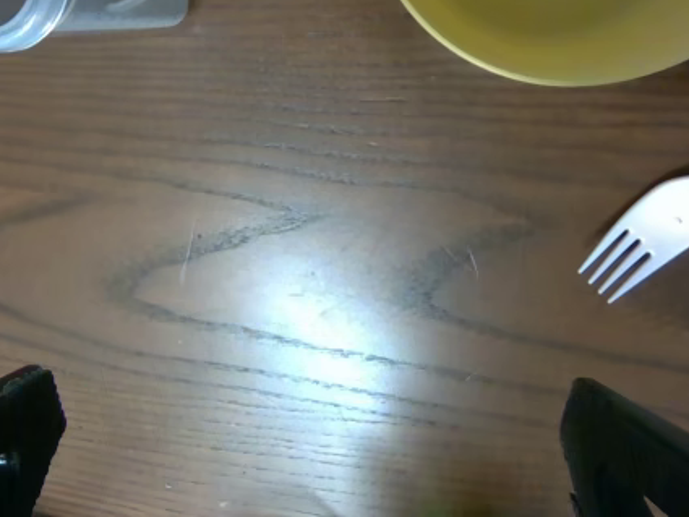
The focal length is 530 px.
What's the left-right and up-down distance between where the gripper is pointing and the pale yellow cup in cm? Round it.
right by 9 centimeters, up by 6 centimeters
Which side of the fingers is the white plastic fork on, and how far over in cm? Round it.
right by 14 centimeters
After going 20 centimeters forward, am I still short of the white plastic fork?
no
